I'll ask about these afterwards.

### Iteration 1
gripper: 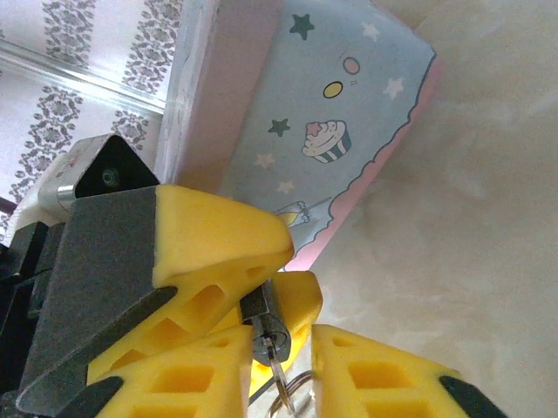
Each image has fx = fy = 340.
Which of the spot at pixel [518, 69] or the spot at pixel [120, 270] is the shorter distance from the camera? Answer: The spot at pixel [120, 270].
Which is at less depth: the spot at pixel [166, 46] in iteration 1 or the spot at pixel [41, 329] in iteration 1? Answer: The spot at pixel [41, 329] in iteration 1.

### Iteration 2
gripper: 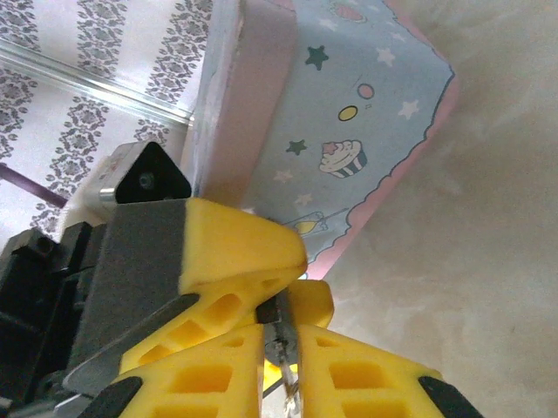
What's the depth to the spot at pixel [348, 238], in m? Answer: 0.152 meters.
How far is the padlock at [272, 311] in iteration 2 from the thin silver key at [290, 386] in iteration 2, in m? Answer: 0.021 meters.
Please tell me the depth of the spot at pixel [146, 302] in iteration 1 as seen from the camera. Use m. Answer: 0.076 meters.
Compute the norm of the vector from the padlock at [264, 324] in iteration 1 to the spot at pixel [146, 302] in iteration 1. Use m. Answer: 0.034 meters.
